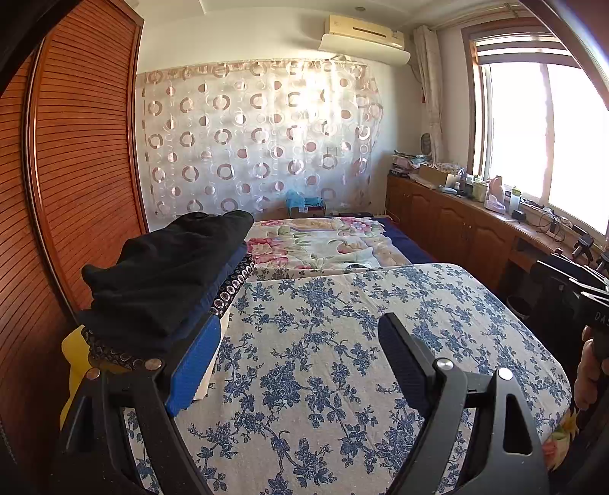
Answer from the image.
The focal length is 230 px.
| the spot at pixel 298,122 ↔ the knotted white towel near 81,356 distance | Not in frame |
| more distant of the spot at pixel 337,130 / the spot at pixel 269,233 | The spot at pixel 337,130 |
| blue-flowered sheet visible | Yes |
